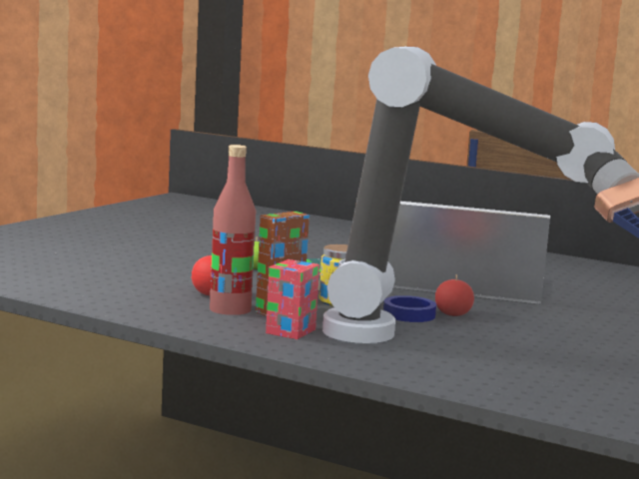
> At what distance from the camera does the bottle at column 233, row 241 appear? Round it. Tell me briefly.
The bottle at column 233, row 241 sits about 7 ft away.
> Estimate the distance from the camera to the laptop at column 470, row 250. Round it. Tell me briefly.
It's about 7 ft away.
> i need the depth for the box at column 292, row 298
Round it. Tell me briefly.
Roughly 6 ft from the viewpoint.
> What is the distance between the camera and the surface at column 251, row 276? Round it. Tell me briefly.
Somewhere near 7 ft.
